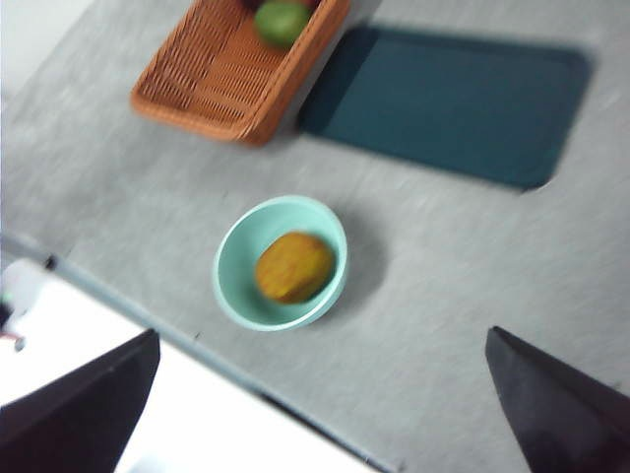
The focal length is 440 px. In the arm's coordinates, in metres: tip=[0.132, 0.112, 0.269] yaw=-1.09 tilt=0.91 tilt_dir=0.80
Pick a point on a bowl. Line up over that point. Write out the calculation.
Bowl: pixel (238, 258)
Where the gripper would land: (447, 421)
Gap right in the picture ~ -0.172 m
Gap up in the picture ~ 0.143 m
Picture right, in the arm's axes = (cos(yaw), sin(yaw)) = (cos(-1.09), sin(-1.09)) = (0.462, -0.887)
Picture up, in the arm's axes = (-sin(yaw), cos(yaw)) = (0.887, 0.462)
Move = gap right * picture right + gap up * picture up = -0.172 * (0.462, -0.887) + 0.143 * (0.887, 0.462) = (0.047, 0.219) m
New position = tip + move = (0.132, 0.112) + (0.047, 0.219) = (0.179, 0.331) m
Distance to move = sqrt(0.047**2 + 0.219**2) = 0.224 m
Already lined up (within 0.02 m)? 0.224 >= 0.02, so no
